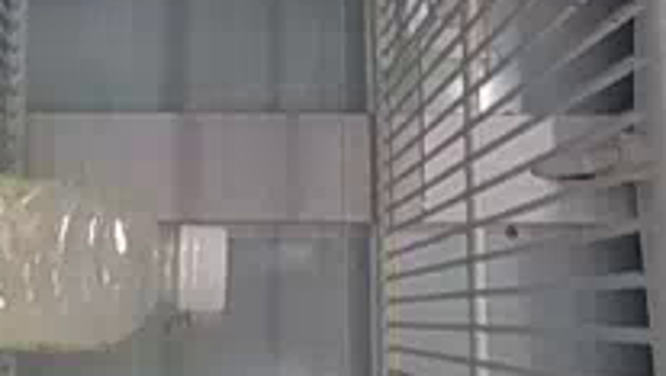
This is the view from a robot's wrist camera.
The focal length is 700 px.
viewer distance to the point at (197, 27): 56.0 cm
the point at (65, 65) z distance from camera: 53.5 cm
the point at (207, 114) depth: 53.3 cm
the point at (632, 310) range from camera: 56.1 cm
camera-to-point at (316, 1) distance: 58.0 cm
